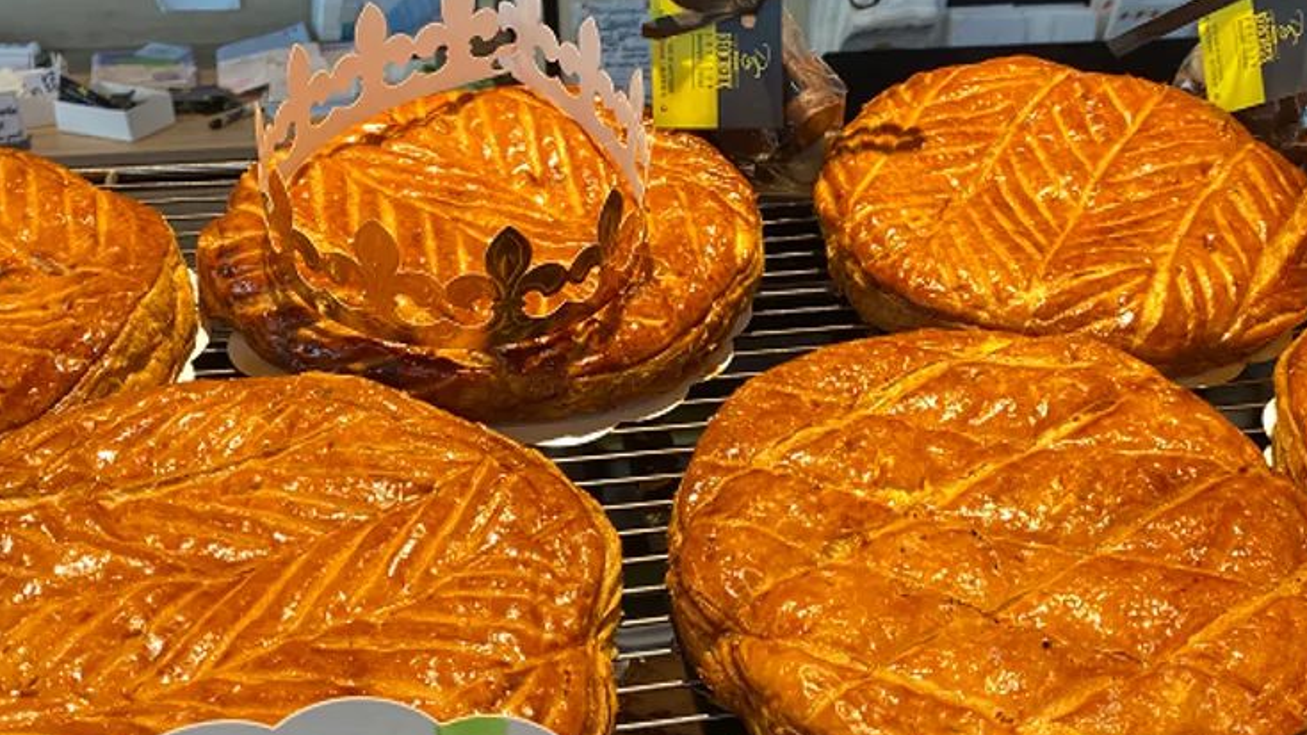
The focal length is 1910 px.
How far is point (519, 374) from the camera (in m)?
0.82
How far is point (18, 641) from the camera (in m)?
0.67
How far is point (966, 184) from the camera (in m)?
0.94
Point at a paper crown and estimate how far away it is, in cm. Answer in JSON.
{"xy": [511, 250], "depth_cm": 79.1}
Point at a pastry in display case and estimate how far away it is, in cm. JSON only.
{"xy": [184, 605], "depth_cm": 68.2}
